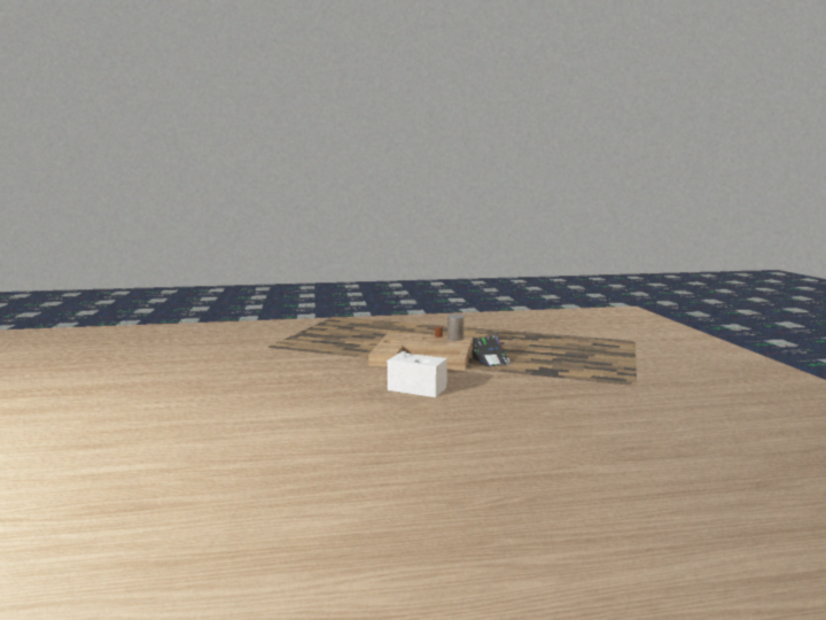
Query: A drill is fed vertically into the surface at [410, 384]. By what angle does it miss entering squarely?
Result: about 90°
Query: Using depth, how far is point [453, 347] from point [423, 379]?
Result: about 174 millimetres
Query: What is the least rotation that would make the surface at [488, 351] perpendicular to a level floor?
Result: about 59°
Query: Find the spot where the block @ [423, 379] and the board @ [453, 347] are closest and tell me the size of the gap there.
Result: about 62 millimetres
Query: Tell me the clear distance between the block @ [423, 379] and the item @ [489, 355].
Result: about 112 millimetres
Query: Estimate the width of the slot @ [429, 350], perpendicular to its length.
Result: about 49 millimetres
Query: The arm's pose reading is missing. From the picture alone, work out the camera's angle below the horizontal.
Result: about 12°
